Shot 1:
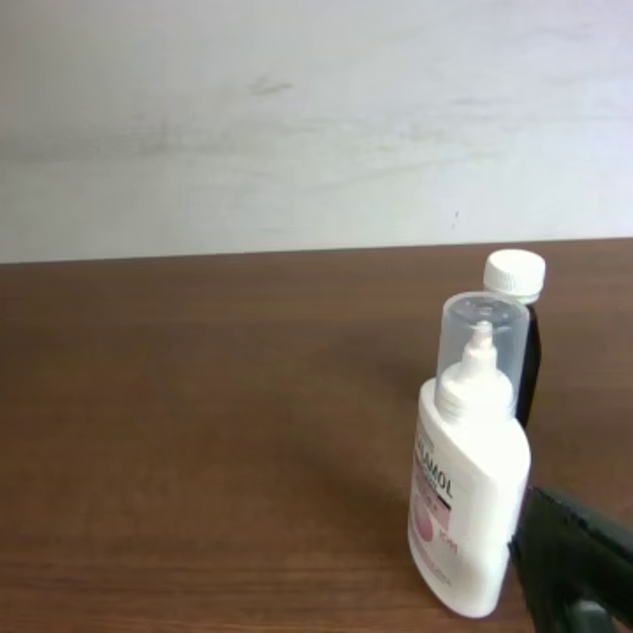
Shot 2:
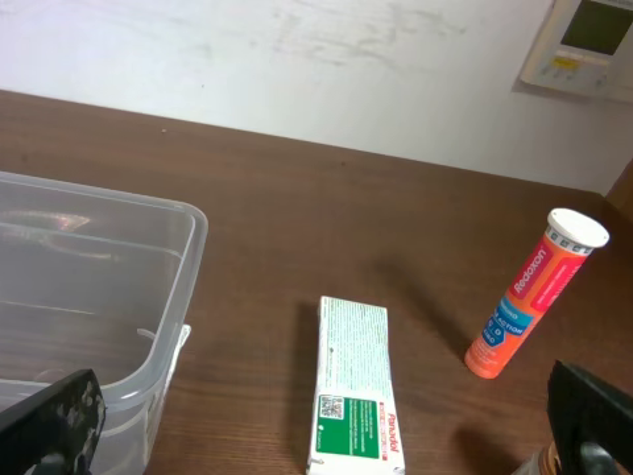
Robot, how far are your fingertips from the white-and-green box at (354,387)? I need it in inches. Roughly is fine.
7 in

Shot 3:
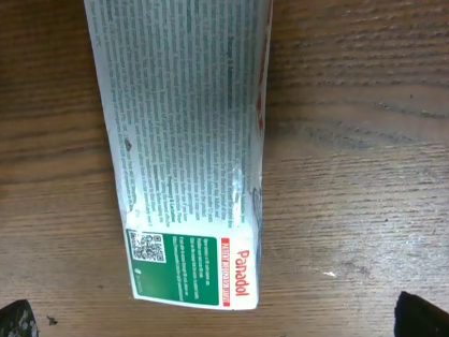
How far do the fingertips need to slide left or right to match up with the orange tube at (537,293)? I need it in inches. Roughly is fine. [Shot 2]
6 in right

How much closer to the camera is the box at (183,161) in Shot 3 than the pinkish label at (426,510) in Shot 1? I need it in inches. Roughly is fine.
6 in

